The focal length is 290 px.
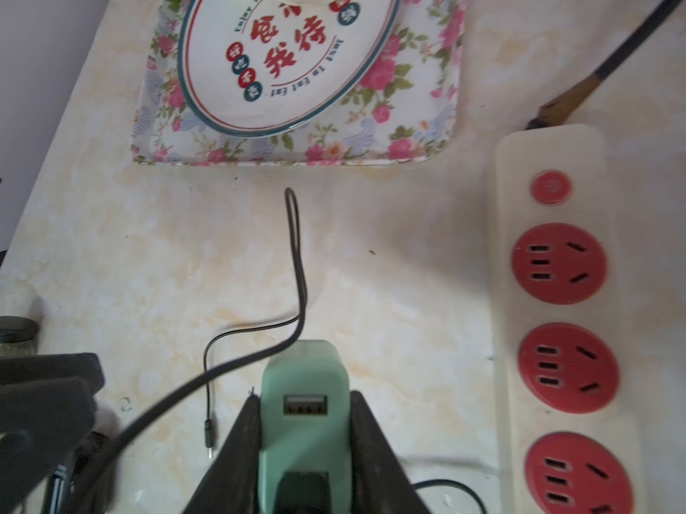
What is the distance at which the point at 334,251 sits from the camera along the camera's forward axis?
8.49 inches

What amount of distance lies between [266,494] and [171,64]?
36.7cm

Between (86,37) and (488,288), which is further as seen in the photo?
(86,37)

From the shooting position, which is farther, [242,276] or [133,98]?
[133,98]

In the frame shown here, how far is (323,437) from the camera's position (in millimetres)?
81

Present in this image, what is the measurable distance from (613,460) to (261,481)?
0.498 feet

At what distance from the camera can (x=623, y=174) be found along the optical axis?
18.1 cm

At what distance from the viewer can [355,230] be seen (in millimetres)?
214

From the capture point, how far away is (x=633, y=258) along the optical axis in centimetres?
17.5

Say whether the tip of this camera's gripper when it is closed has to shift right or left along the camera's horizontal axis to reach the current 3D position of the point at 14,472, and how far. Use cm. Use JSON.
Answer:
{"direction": "left", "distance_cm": 7.7}

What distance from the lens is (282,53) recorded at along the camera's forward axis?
0.24 meters

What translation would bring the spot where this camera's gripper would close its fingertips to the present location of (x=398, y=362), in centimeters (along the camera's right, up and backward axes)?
(4.7, -1.6, -10.0)

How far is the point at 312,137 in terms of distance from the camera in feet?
0.75

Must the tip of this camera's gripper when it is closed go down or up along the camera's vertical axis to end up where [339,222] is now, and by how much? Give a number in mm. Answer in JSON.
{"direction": "up", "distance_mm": 72}

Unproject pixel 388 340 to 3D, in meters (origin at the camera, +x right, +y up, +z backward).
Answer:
(0.029, -0.051, -0.199)

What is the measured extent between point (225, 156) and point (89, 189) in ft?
0.64

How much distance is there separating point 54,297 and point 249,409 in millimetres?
366

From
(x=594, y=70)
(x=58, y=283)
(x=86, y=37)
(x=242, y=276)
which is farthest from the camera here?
(x=86, y=37)

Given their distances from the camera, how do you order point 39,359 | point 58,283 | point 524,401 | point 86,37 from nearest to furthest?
point 39,359
point 524,401
point 58,283
point 86,37

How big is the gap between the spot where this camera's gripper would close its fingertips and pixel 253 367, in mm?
141

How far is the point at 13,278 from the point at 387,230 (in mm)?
465

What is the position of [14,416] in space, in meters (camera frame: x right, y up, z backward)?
(-0.091, -0.042, -0.070)

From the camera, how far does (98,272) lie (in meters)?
0.28

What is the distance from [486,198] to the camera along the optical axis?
0.19m

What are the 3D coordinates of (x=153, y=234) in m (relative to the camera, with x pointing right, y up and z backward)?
(-0.188, 0.021, -0.264)

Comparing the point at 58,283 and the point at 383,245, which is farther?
the point at 58,283

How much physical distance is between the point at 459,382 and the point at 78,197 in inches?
16.61
